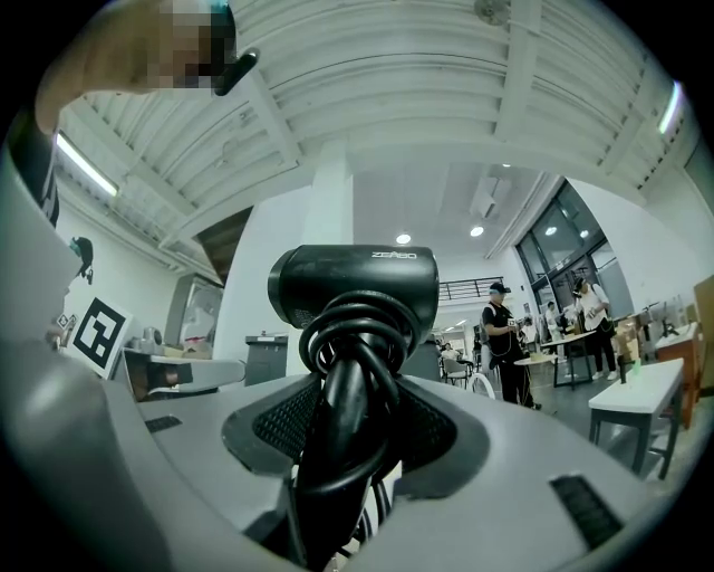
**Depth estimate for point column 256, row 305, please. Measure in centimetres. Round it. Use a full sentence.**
The distance from the camera to point column 256, row 305 is 117 centimetres.

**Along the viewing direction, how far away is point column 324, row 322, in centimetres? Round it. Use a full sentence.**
Point column 324, row 322 appears at a camera distance of 9 centimetres.

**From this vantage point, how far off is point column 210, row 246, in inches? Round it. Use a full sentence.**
Point column 210, row 246 is at a depth of 78 inches.

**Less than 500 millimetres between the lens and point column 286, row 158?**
nope

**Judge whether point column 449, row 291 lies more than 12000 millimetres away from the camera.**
nope

